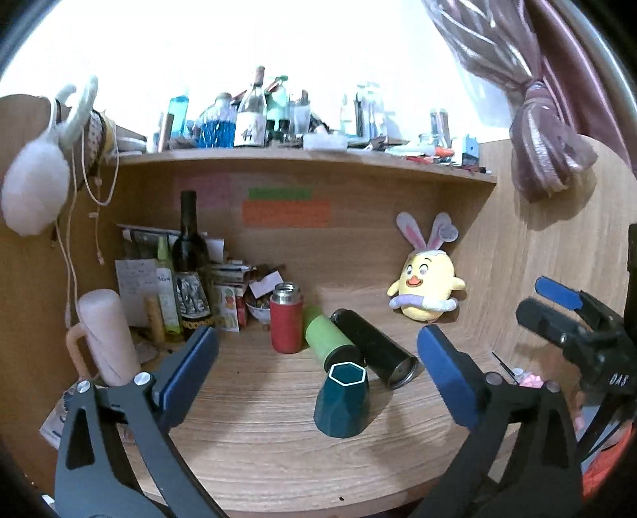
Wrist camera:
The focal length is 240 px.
In the wrist camera image, does the wine bottle need to be moved right or left to be at the black flask located at (376, 347)?
right
vertically in the picture, does the red flask located at (286, 319) go down or up to reach the dark teal faceted cup?
down
On the image's horizontal axis, does the red flask located at (286, 319) fall left or right of the yellow chick plush?
left
Horizontally in the photo, is the path from the dark teal faceted cup to the wine bottle to the right or to the left?
left
Given a maximum jaw aperture of 4 in, is the red flask located at (286, 319) too wide to be grasped between the jaws? Return a boolean.
false
If the robot picked up the wine bottle, would it need to carry it left or right to reach the green flask located at (331, 339)?
right
